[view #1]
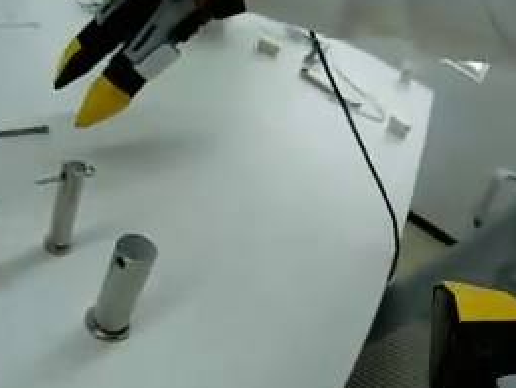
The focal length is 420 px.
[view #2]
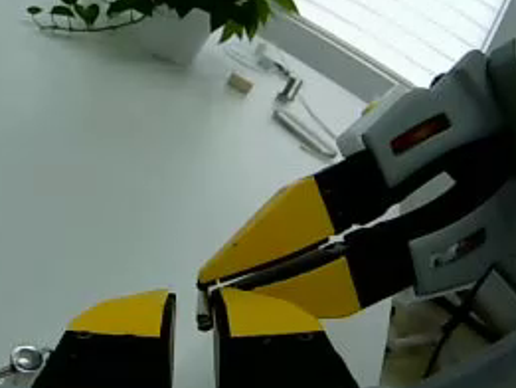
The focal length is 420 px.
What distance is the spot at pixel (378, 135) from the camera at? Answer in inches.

5.5

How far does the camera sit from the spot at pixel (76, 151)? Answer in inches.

15.1

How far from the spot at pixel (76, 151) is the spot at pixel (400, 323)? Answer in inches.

75.4

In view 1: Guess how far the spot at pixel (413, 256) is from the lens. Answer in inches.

83.4

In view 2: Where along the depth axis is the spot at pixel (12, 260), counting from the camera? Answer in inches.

9.5

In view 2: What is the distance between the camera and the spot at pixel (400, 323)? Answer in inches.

75.9

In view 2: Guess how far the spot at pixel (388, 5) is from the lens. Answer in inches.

82.5

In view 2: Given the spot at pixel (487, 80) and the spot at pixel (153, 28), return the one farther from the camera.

spot at pixel (153, 28)

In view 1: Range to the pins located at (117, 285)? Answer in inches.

7.5

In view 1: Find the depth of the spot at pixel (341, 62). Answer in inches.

50.5

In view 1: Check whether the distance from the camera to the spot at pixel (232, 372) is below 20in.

Yes.

